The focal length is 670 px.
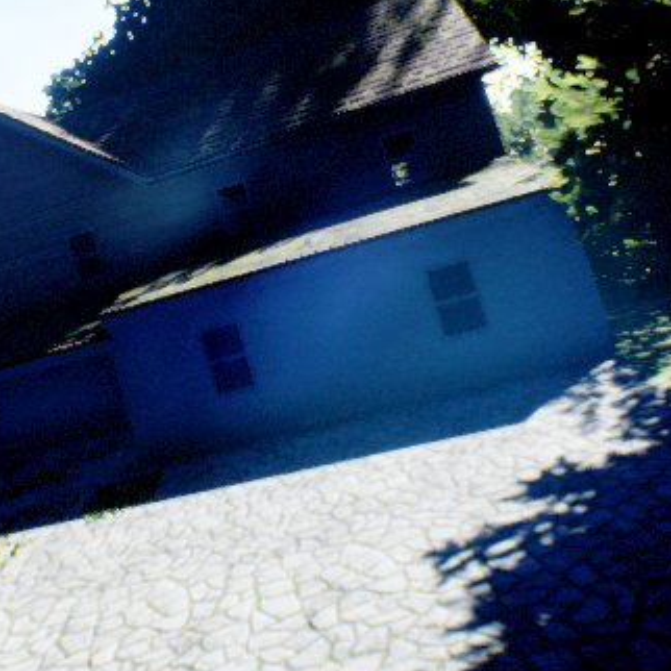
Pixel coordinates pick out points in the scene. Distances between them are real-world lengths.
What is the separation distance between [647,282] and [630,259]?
14.3 inches

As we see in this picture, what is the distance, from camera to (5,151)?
1940 centimetres

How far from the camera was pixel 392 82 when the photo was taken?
1845cm

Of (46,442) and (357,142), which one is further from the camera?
(46,442)

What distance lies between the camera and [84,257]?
780 inches

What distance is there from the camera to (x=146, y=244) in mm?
19522

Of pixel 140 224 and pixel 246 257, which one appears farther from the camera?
pixel 140 224

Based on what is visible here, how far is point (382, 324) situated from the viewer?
1430 centimetres

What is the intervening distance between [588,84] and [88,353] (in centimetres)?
1142

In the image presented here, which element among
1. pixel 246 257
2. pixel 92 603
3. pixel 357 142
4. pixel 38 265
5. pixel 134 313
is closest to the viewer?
pixel 92 603

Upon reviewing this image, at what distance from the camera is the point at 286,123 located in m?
18.6

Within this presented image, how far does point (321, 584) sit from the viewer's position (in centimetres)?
804

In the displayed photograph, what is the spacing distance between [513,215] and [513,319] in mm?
2085

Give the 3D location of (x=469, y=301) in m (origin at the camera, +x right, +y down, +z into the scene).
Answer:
(2.70, -0.83, 14.32)

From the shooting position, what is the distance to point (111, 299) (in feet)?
61.2

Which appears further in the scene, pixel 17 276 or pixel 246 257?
pixel 17 276

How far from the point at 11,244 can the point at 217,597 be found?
1570 cm

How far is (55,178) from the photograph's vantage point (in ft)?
63.7

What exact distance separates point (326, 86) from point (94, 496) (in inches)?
515

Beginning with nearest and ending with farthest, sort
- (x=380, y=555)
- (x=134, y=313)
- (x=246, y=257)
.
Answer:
(x=380, y=555) → (x=134, y=313) → (x=246, y=257)

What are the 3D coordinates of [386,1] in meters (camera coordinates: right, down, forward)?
(1.82, -11.80, 22.24)

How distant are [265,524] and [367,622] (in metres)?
3.24

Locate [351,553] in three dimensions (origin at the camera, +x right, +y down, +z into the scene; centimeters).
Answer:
(12, 250, 859)
